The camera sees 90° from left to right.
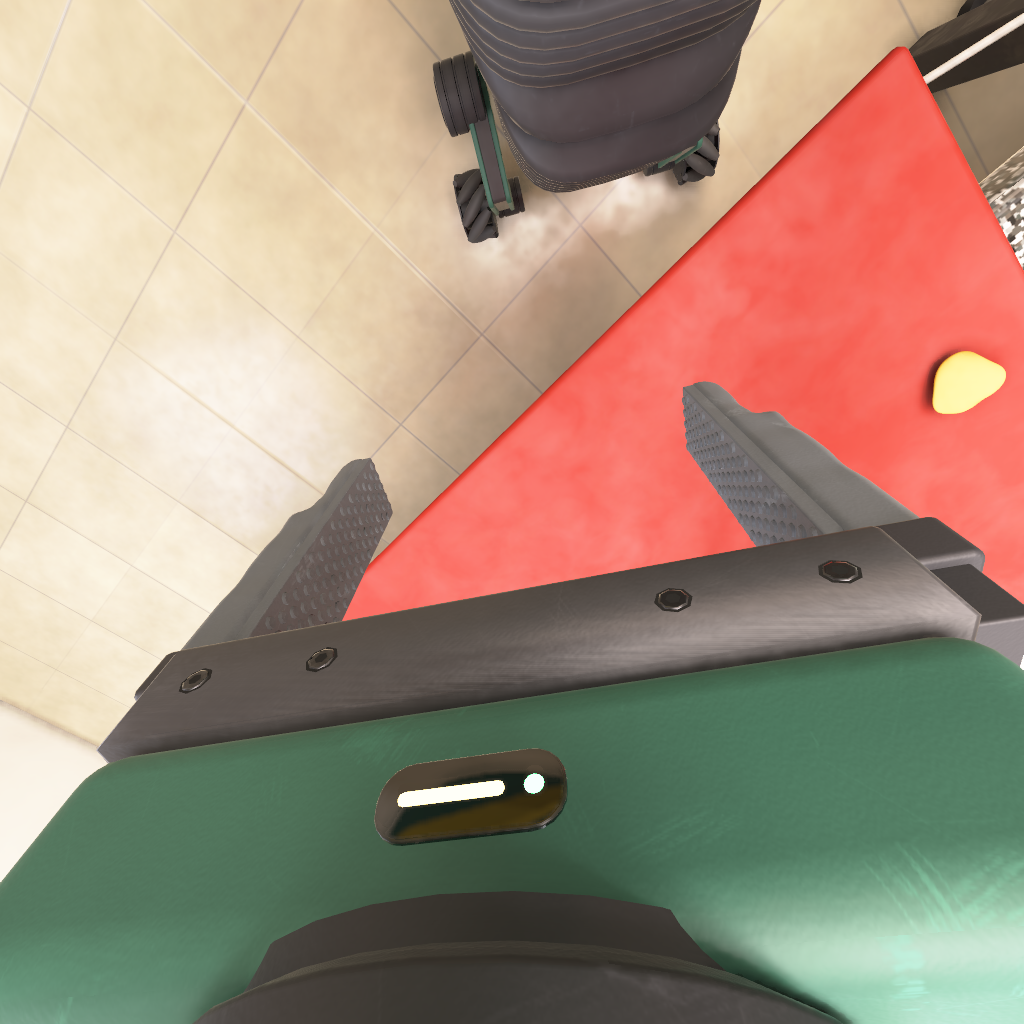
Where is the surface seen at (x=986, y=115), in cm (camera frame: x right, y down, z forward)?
(87.5, -73.1, 94.4)

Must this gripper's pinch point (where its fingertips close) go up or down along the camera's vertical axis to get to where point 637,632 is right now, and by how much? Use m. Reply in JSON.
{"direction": "down", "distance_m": 0.036}

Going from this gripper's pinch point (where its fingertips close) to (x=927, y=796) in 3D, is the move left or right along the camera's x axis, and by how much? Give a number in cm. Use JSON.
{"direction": "right", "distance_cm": 2.7}

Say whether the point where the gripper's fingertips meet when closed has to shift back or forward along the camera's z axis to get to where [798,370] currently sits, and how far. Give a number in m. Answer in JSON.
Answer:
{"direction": "forward", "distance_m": 0.217}

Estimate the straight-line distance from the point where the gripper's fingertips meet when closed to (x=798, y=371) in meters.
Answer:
0.321

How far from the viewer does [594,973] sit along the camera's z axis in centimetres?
3.1

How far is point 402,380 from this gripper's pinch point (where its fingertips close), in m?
1.102

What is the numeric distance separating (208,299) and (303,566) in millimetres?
1280

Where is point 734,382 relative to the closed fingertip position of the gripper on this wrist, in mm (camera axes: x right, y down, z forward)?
(171, -82, 223)

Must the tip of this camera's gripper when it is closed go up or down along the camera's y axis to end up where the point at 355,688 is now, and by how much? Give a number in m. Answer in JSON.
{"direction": "down", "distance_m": 0.044}

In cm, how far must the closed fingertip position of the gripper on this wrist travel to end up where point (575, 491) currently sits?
27.8

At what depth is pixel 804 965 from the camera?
0.036 meters

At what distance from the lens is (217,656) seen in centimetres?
8.2

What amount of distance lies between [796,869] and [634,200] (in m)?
1.202

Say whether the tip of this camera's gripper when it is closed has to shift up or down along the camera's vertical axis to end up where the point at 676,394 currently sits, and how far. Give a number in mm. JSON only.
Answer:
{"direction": "up", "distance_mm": 74}

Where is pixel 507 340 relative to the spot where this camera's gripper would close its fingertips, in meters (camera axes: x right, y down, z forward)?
(-0.016, -0.368, 0.978)

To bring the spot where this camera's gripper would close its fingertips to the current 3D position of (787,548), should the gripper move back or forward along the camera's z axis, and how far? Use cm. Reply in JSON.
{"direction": "back", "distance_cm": 11.4}

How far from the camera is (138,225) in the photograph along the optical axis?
3.513 ft

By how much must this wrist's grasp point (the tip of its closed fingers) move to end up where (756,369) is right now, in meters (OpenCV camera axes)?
(0.186, -0.091, 0.217)

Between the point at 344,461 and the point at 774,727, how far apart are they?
1.360 m
